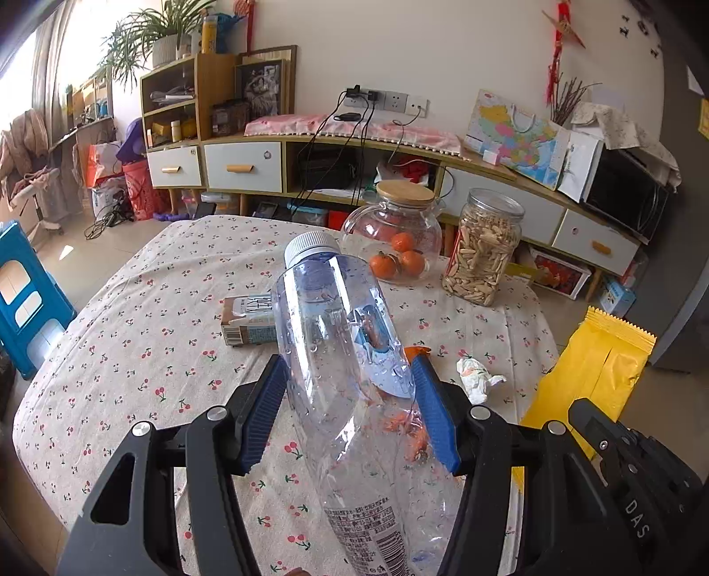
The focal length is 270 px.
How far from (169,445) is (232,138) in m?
1.092

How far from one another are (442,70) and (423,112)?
21.0 cm

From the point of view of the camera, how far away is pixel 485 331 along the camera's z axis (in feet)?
1.100

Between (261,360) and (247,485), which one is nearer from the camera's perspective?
(247,485)

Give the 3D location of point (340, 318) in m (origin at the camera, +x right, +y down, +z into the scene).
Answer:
(-0.004, 0.010, 0.113)

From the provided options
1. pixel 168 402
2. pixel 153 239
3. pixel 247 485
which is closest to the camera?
pixel 247 485

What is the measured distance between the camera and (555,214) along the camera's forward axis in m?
0.737

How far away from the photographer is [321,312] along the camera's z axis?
114mm

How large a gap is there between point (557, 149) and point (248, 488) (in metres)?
1.277

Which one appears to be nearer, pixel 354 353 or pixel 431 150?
pixel 354 353

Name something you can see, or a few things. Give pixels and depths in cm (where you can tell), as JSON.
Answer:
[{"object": "wrapper", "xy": [594, 368]}, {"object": "clear plastic bottle", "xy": [341, 337]}, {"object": "cherry-print table", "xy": [133, 337], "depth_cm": 27.6}, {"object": "blue stool", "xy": [27, 293]}]

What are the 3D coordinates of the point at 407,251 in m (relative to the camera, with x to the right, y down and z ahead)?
(0.083, -0.059, 0.380)

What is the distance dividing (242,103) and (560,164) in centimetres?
134.8

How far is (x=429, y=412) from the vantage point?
89 millimetres

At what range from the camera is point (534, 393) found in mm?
261

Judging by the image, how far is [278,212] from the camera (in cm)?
101.7

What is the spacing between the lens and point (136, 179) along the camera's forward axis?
3.434ft

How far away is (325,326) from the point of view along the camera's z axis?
0.111 m
